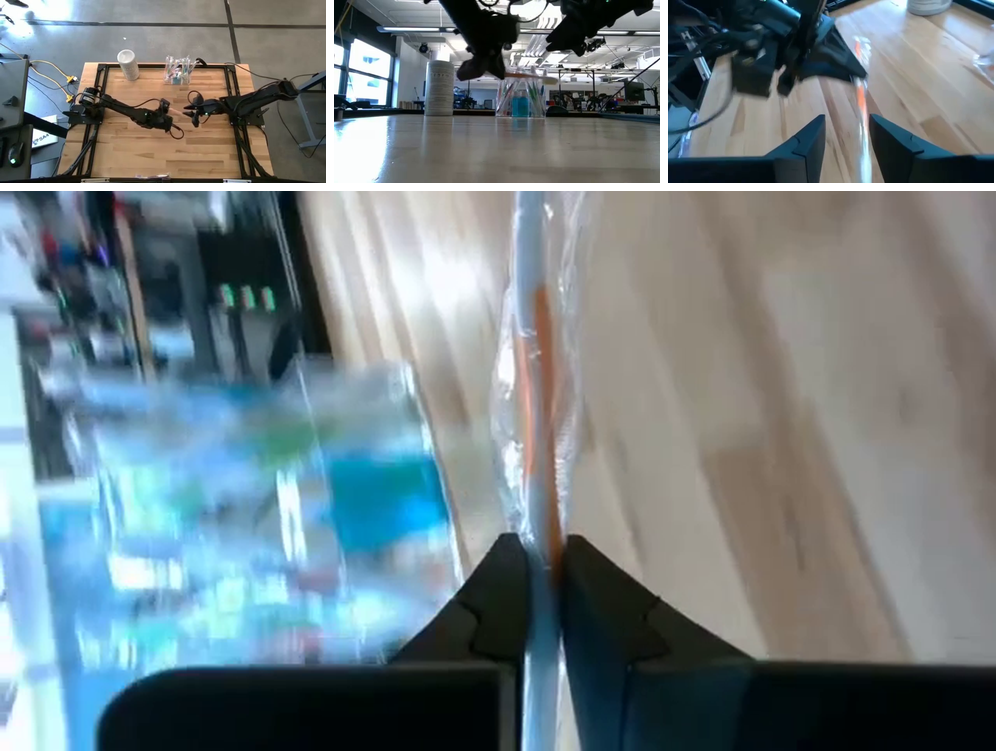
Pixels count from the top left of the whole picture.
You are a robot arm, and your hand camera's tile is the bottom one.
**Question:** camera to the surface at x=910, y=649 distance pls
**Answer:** about 0.14 m

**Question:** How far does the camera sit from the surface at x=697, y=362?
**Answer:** about 0.19 m

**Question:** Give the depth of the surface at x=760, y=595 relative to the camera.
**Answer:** about 0.18 m

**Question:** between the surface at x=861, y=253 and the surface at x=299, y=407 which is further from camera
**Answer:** the surface at x=299, y=407

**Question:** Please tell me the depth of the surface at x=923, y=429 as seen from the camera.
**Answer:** about 0.14 m

